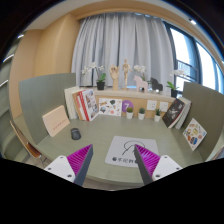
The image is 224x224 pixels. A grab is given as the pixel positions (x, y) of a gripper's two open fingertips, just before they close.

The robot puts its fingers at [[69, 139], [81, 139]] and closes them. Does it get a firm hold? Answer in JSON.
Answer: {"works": false, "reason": "slips"}

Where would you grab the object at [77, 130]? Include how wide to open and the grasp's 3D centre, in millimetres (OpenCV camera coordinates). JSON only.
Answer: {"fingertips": [[70, 135], [81, 132]], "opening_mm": 76, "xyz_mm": [-226, 141, 498]}

